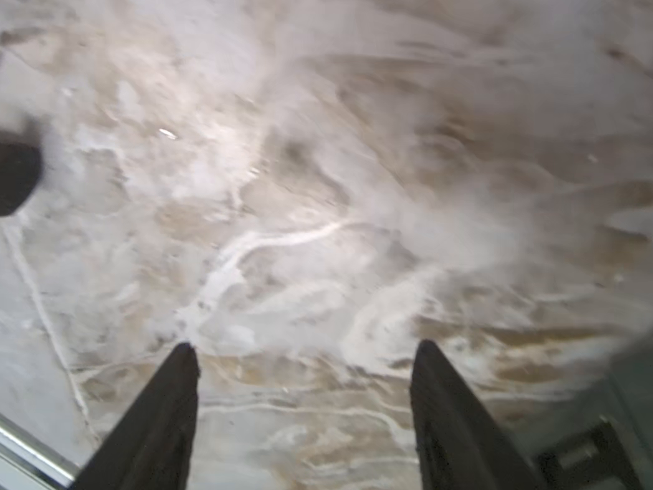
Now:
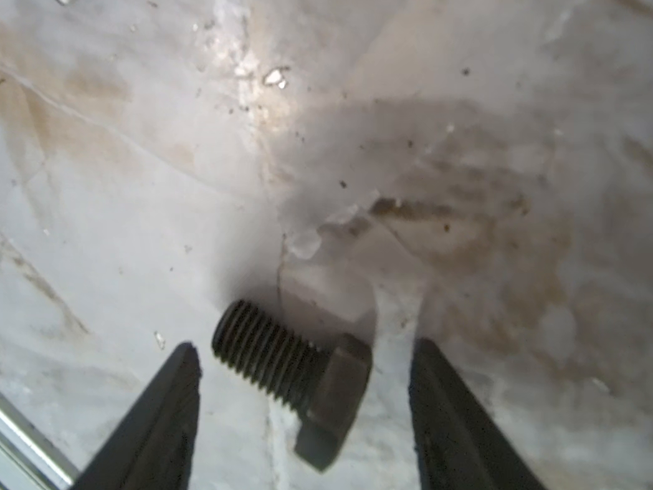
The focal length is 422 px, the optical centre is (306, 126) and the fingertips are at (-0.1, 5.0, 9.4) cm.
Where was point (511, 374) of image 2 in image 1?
[122, 143]
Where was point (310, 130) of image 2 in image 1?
out of view
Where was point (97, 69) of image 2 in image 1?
out of view
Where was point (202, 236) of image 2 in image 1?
out of view
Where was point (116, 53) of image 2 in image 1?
out of view
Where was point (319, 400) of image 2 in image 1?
out of view
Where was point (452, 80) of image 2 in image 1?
out of view
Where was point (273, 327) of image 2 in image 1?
out of view
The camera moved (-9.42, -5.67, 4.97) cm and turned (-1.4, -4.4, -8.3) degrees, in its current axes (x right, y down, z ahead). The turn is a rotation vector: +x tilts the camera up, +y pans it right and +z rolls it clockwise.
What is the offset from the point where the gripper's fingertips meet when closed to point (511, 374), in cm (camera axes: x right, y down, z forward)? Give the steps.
Match in image 1: (122, 143)
Lens distortion: small
Corrected for the turn = (122, 143) rotated by (1.4, 4.4, 8.3) degrees = (160, 109)
Shift in x = 160 − 511 = -351 px
Pixels from centre = 160 − 306 = -146 px
Depth = (focal length × move right − pixels from centre × move ahead) / shift = (422 × (-9.42) − (-146) × 4.97) / (-351) = (-3975.24 − (-725.62)) / (-351) = -3249.62 / (-351) = 9.3 cm
Right of the camera ≈ 4.5 cm
Down from the camera ≈ 5.1 cm
Offset = (right, down, depth) − fingertips = (4.5, 5.1, 9.3) − (-0.1, 5.0, 9.4) = (4.6, 0.1, -0.1) cm
Is that point where the fingertips would close? maybe
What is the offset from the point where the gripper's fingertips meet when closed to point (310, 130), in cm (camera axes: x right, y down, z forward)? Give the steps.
Match in image 1: out of view, so can't triangulate
Depth ≈ 8.5 cm
Right of the camera = (x − centre x) × depth / focal length = (310 − 306) × 8.5 / 422 = 0.1 cm
Down from the camera = (y − centre y) × depth / focal length = (130 − 126) × 8.5 / 422 = 0.1 cm
Offset = (right, down, depth) − fingertips = (0.1, 0.1, 8.5) − (-0.1, 5.0, 9.4) = (0.2, -4.9, -0.9) cm
Is that point where the fingertips would close? no
